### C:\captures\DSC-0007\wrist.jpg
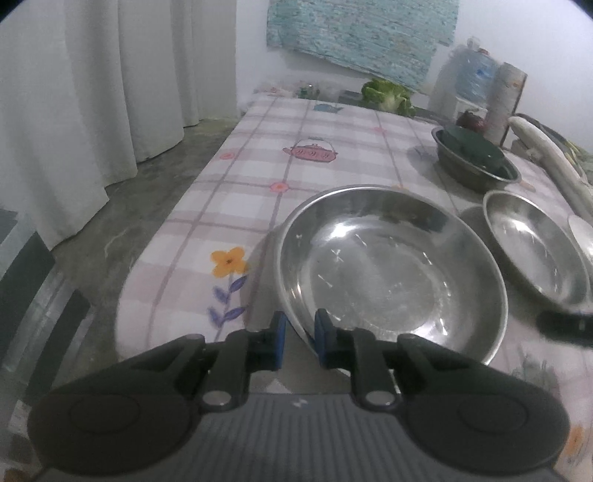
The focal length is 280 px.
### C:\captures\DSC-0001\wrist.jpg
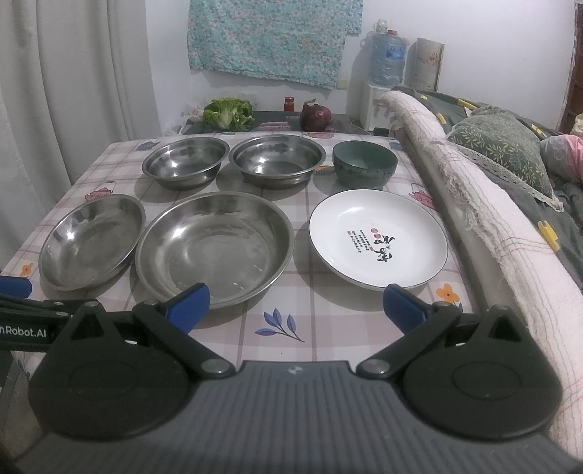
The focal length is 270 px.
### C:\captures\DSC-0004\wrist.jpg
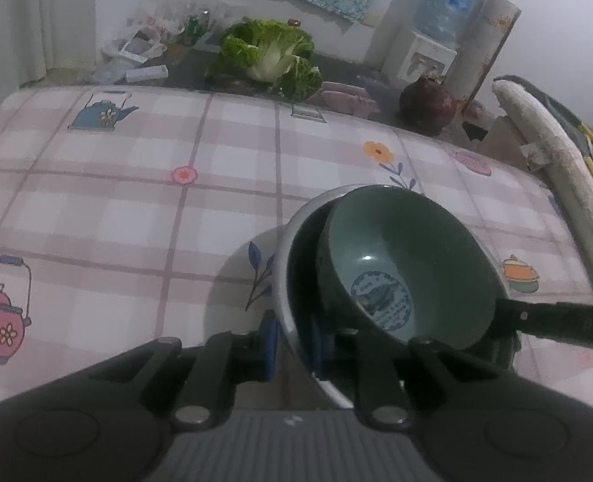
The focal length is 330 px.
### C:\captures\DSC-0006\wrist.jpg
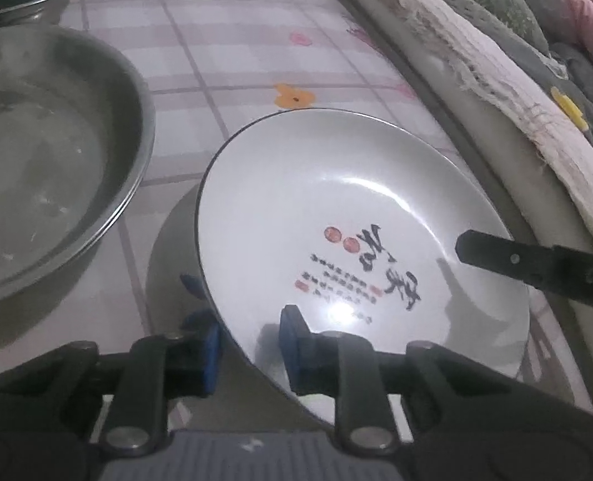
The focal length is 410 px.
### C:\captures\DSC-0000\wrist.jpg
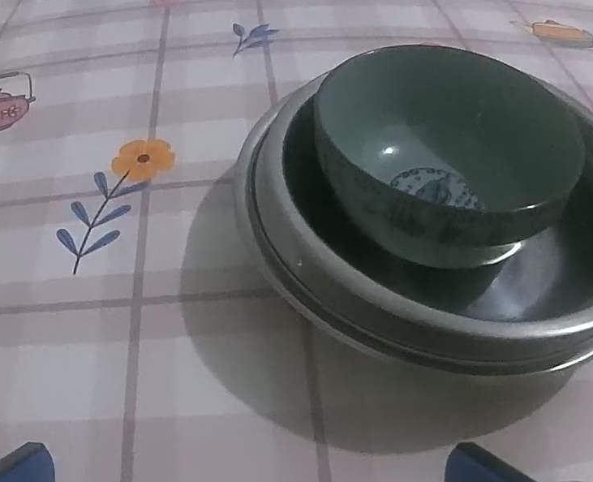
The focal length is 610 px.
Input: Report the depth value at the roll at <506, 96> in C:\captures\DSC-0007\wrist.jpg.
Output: 1.40m
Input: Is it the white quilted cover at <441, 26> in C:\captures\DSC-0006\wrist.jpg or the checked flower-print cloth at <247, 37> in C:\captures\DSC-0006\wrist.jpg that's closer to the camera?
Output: the checked flower-print cloth
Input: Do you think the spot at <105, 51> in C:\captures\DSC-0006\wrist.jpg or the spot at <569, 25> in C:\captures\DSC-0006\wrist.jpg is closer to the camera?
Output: the spot at <105, 51> in C:\captures\DSC-0006\wrist.jpg
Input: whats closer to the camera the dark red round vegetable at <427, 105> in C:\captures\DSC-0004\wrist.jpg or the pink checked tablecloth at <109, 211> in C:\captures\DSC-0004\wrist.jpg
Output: the pink checked tablecloth
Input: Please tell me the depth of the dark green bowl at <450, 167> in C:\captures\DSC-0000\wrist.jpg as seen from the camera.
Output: 0.30m
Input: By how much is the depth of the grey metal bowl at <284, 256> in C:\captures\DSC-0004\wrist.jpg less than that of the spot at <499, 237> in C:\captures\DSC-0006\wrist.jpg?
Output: 0.03m
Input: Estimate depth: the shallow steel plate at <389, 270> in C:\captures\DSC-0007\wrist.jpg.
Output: 0.22m
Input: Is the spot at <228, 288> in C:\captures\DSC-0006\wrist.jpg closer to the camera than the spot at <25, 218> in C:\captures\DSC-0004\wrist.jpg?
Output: yep
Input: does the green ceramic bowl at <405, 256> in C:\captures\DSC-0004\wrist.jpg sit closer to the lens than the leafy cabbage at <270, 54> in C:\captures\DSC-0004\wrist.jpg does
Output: yep
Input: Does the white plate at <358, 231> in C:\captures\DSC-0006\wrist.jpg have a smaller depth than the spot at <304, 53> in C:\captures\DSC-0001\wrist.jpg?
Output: yep
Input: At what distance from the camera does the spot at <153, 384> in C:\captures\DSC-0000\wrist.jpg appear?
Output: 0.24m
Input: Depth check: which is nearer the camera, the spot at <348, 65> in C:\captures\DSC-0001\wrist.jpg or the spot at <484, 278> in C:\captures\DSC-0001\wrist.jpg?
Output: the spot at <484, 278> in C:\captures\DSC-0001\wrist.jpg
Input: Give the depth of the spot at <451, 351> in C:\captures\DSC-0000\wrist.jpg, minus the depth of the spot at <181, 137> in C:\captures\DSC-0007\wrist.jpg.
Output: -1.21m
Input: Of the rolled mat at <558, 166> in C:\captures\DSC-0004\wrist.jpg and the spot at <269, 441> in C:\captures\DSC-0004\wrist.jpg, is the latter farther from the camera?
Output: nope
